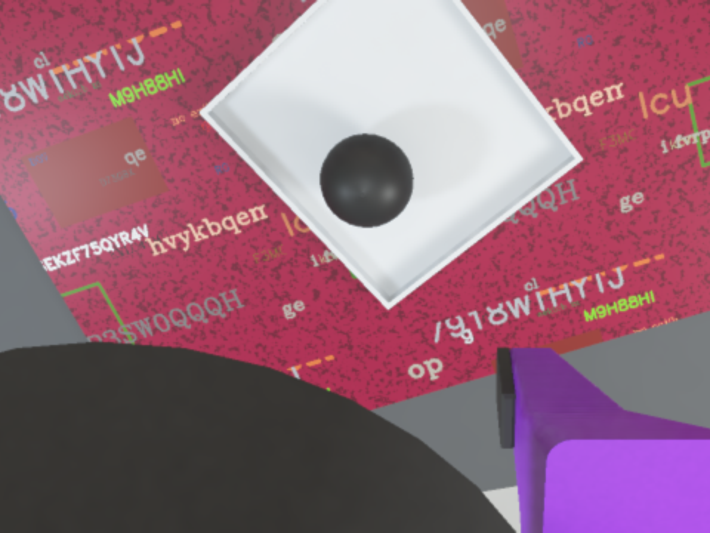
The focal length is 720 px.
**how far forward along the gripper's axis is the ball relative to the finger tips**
29.1 cm

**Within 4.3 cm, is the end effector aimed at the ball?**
no

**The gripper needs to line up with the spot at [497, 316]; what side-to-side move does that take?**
right by 5.6 cm

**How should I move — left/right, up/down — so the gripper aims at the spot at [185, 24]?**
left by 13.8 cm, then up by 3.2 cm

